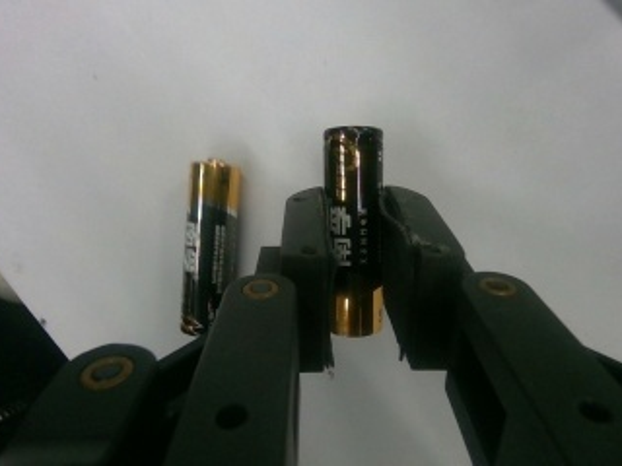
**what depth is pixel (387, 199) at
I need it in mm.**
Close to 97 millimetres.

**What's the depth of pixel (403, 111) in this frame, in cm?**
Roughly 12.0 centimetres from the viewpoint.

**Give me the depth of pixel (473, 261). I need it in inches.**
4.7 inches from the camera.

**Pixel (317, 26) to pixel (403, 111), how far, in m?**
About 0.036 metres, straight-line.

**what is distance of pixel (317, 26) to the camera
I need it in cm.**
12.3 centimetres.

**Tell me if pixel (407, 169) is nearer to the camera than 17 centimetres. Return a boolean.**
True

